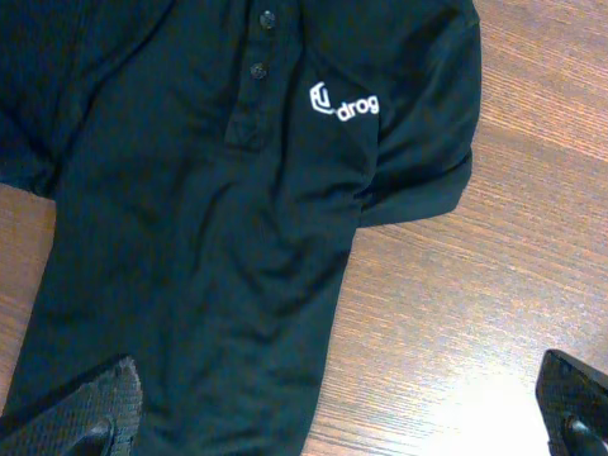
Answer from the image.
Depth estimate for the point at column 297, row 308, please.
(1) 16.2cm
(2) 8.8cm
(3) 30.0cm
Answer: (3) 30.0cm
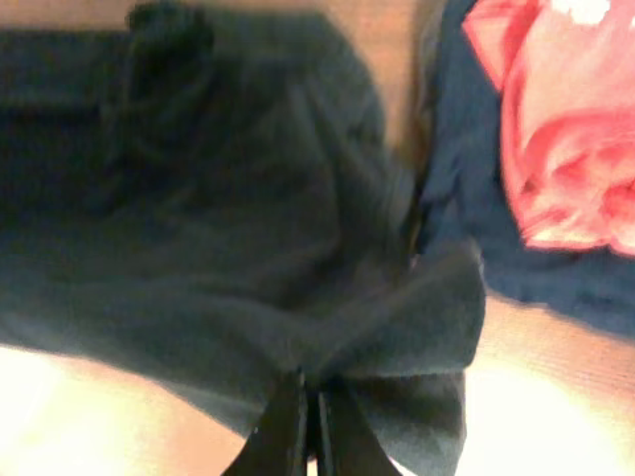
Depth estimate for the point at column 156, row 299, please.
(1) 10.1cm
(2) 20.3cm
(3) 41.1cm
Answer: (3) 41.1cm
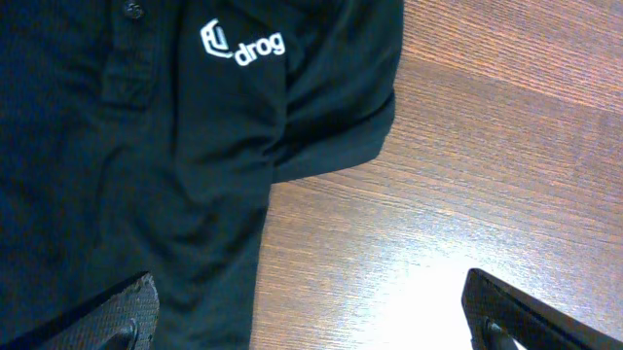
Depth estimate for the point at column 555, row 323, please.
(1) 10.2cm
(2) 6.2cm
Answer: (2) 6.2cm
